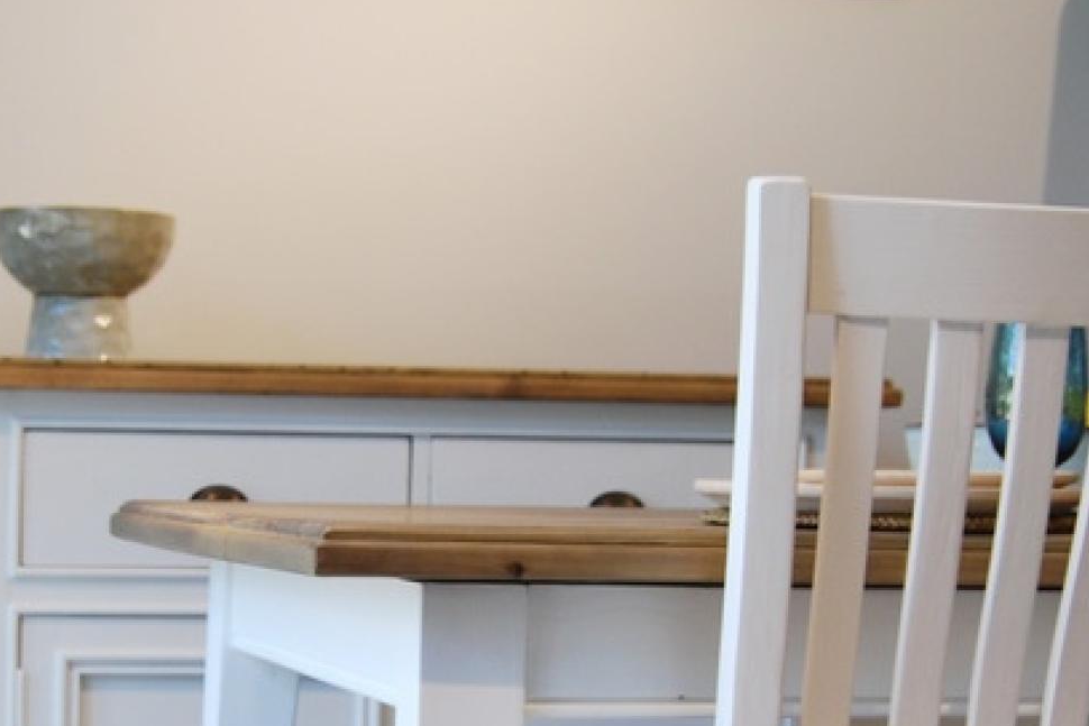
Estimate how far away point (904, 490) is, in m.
1.968
